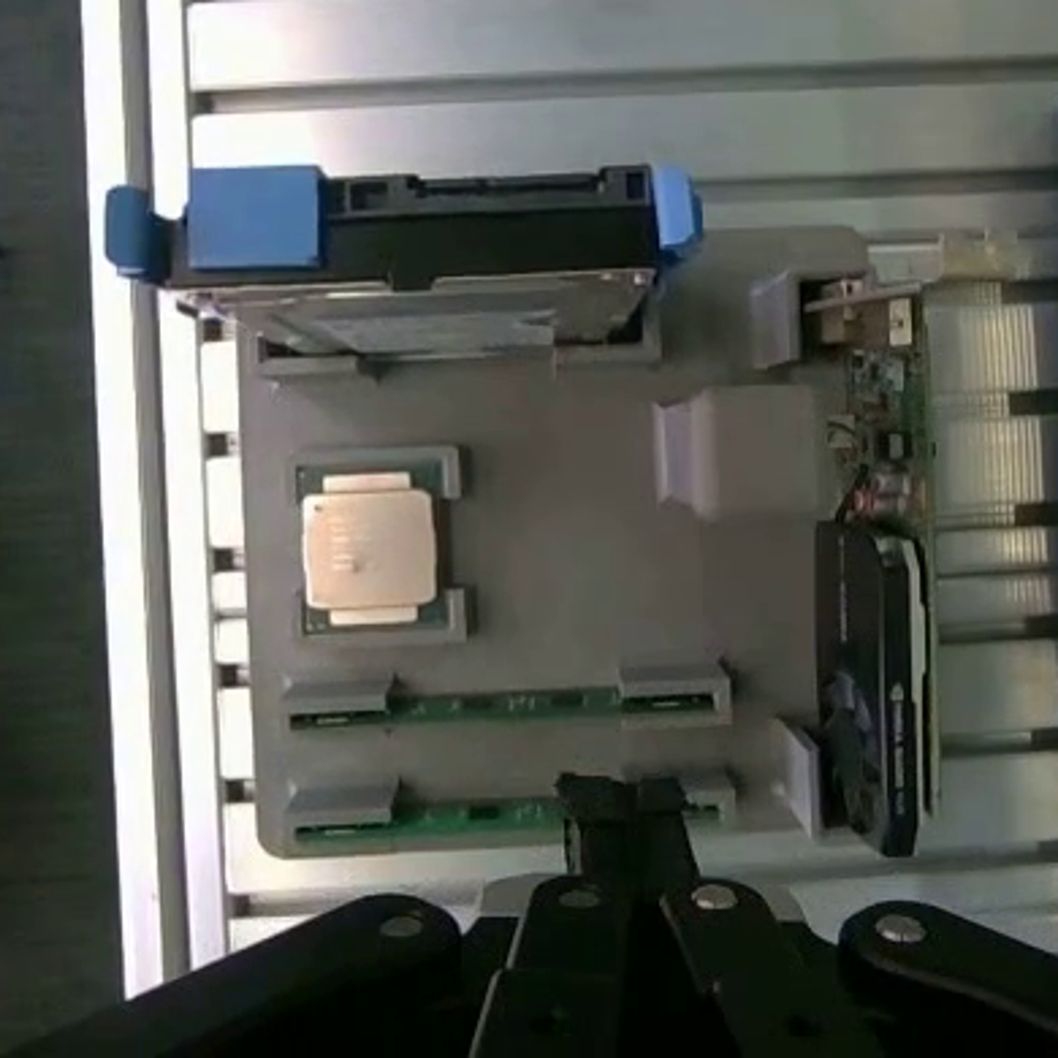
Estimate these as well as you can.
I'm about to grab the square silver processor seen at 370,554. How wide is it?
(1) 0.022 m
(2) 0.043 m
(3) 0.011 m
=> (2)
What is the depth value of the square silver processor seen at 370,554?
(1) 0.035 m
(2) 0.162 m
(3) 0.076 m
(4) 0.348 m
=> (4)
